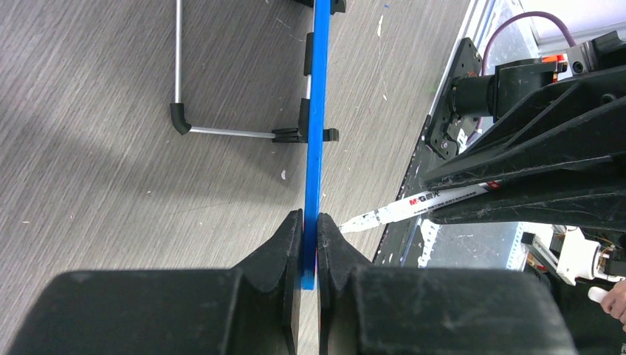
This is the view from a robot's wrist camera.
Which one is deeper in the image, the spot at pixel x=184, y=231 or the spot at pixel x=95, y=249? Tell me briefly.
Farther: the spot at pixel x=184, y=231
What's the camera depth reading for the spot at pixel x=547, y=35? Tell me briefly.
Looks like 68.3 centimetres.
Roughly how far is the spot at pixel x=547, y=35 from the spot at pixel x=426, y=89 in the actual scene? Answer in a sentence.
That's roughly 42.9 centimetres.
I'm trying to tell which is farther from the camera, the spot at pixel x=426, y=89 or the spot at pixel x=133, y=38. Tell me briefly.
The spot at pixel x=426, y=89, I'd say.
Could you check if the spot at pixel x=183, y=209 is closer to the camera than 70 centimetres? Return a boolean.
True
